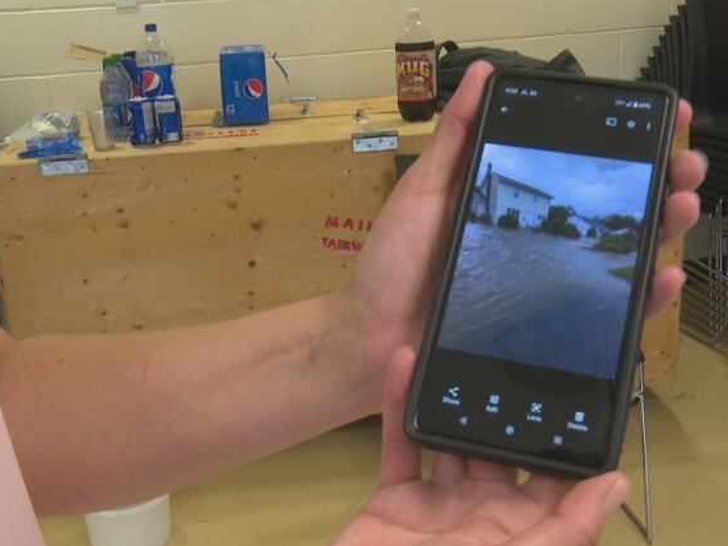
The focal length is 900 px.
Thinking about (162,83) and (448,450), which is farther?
(162,83)

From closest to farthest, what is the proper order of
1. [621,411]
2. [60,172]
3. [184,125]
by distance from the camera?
[621,411] → [60,172] → [184,125]

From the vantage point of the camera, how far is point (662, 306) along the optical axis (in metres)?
0.67

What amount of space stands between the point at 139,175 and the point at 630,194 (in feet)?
4.60

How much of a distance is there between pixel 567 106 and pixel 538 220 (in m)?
0.10

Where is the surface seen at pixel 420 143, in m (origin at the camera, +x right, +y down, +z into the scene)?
(0.12, -0.29, 1.99)

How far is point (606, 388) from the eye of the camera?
26.1 inches

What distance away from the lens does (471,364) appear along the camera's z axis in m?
0.70

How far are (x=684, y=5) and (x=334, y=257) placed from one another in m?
1.45

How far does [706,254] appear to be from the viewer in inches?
120

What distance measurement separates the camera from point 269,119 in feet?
7.33

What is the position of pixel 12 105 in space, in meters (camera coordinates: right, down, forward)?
(-0.97, -0.46, 2.45)

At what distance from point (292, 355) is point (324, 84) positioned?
6.25 ft

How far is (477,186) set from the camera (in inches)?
28.8

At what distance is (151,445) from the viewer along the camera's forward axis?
77 cm

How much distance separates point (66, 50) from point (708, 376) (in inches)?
77.1

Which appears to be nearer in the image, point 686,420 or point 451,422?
point 451,422

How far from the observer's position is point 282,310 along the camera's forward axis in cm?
84

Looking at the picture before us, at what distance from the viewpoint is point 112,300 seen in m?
1.99

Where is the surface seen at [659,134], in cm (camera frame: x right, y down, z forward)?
(23, -11, 70)

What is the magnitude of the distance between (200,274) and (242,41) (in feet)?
2.73

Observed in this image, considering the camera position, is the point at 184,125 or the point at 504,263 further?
the point at 184,125

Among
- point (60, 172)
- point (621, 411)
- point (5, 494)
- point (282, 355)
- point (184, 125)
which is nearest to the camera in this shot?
point (5, 494)
